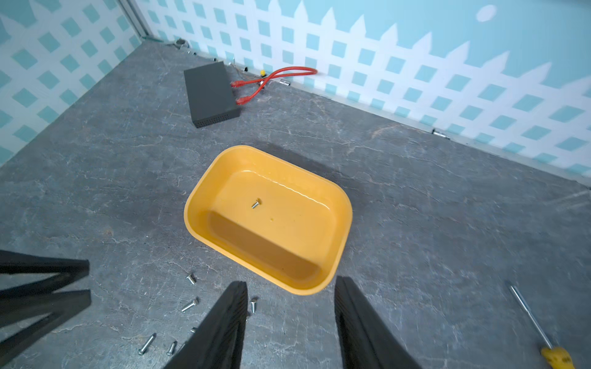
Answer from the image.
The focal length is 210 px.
> Quick check: fingertips to the screw located at 144,347, along the approach axis, how far? Round it. Write numbers in words.
ten centimetres
> To line the hand up with the screw located at 144,347, how far left or right, and how far up or down? Round it. Write numbers in words.
twenty-one centimetres left; twenty-five centimetres down
